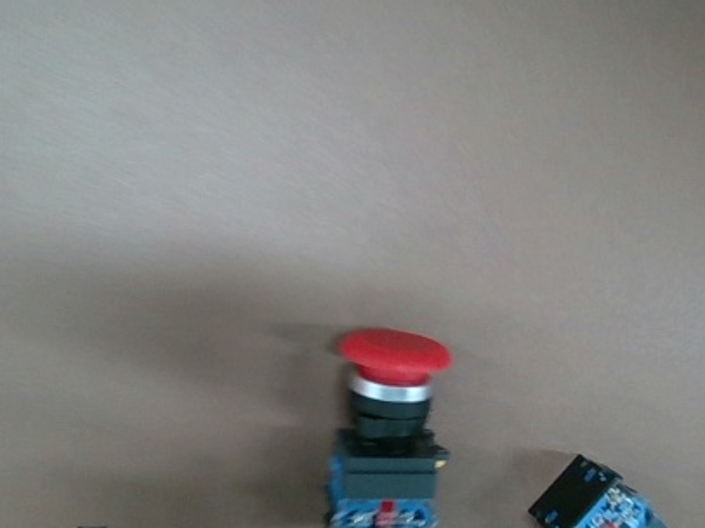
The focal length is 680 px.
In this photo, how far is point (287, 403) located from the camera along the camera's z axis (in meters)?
0.251

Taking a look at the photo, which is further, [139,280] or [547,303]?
[547,303]

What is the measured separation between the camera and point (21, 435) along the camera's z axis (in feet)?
0.761

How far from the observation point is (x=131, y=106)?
0.232 meters

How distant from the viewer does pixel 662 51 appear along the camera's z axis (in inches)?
10.67

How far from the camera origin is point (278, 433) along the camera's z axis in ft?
0.824

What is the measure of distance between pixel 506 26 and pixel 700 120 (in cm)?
9.3

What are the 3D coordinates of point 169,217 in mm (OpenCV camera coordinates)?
(-64, -16, 237)

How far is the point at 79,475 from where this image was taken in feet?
0.777

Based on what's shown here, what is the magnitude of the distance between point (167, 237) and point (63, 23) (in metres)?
0.078

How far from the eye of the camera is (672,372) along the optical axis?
0.284 metres

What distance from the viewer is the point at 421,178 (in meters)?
0.255

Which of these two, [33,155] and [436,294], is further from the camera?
[436,294]

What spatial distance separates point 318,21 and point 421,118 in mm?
51

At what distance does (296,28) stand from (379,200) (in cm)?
6.8

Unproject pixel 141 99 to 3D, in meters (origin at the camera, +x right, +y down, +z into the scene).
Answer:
(-0.072, -0.056, 0.233)

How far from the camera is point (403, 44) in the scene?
249mm

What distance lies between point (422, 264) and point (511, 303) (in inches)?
1.58

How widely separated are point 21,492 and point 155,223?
0.106 metres

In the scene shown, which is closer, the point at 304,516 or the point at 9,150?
the point at 9,150

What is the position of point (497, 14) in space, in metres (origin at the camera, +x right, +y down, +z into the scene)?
(0.055, -0.093, 0.256)
